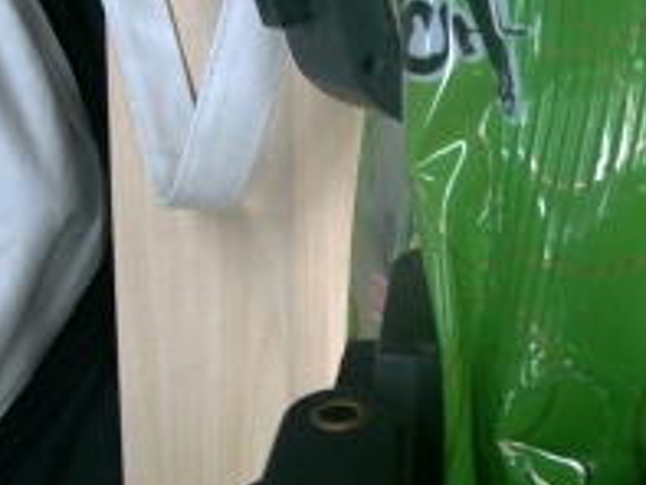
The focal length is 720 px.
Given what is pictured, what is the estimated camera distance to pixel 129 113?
308mm

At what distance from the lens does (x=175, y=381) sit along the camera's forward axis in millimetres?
310

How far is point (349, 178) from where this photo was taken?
0.297 metres

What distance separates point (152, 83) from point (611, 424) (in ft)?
0.858

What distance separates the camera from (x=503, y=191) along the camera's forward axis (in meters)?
0.066

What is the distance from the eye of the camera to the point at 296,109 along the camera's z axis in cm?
29.9

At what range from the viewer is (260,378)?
0.305 meters

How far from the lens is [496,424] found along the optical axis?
70mm

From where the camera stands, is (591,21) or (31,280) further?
(31,280)

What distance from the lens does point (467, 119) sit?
0.217 feet

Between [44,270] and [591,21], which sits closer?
[591,21]

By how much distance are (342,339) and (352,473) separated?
23.8cm

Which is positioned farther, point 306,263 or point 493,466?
point 306,263

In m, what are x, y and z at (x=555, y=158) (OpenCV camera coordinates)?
(0.022, -0.008, 0.065)

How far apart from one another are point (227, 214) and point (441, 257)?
24.1 centimetres

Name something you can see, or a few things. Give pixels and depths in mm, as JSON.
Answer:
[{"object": "green snack packet", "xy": [575, 194], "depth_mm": 65}]

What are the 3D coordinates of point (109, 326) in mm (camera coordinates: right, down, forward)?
(-108, 44, 395)

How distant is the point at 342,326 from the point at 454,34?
241 millimetres
